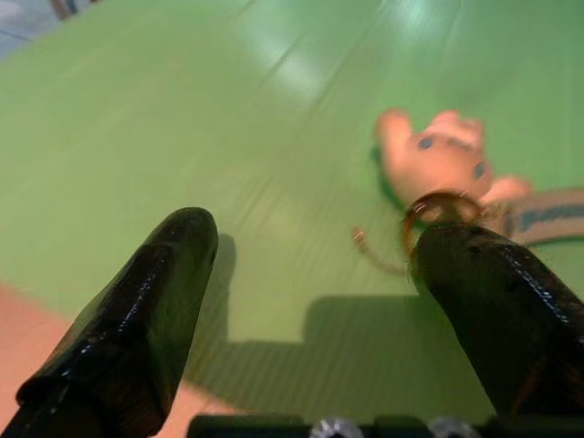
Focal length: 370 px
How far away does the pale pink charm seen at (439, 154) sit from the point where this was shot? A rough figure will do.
11 cm.

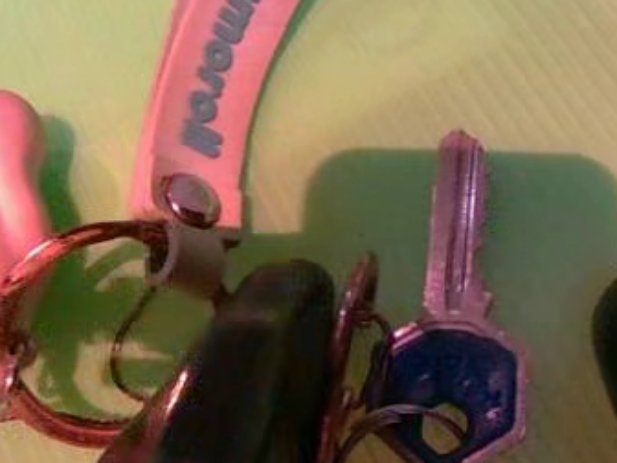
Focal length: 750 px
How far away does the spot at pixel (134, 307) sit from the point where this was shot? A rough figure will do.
12 cm.

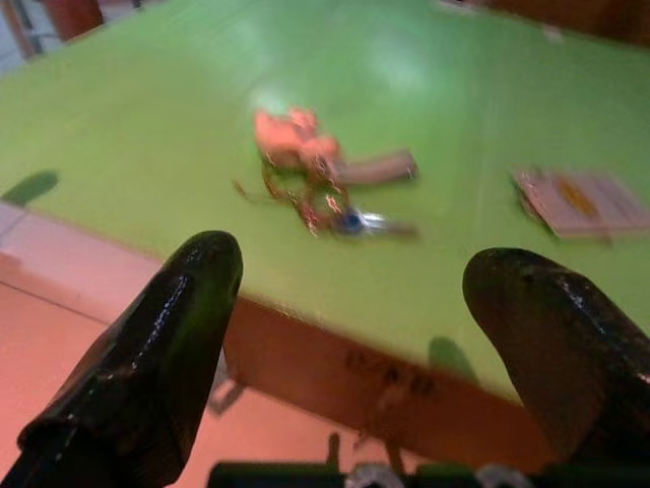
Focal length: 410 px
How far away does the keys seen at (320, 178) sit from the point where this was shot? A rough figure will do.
21 cm.

